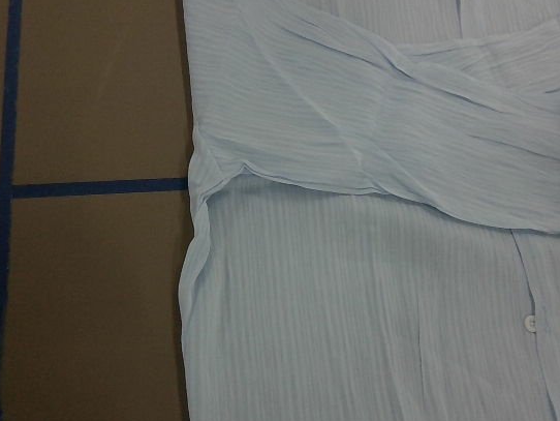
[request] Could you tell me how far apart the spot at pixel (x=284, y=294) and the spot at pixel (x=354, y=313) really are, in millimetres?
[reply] 52
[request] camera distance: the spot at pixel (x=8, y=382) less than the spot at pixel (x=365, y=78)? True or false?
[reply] True.
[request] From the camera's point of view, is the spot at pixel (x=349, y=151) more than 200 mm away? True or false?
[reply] True.
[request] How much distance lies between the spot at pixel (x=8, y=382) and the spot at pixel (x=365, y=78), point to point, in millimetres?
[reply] 342
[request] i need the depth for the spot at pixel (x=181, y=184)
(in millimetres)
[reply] 352
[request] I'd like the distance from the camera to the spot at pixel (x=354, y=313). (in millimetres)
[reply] 345
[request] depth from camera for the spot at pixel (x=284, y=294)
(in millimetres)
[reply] 340
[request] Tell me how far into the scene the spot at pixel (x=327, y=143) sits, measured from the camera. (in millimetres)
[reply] 377
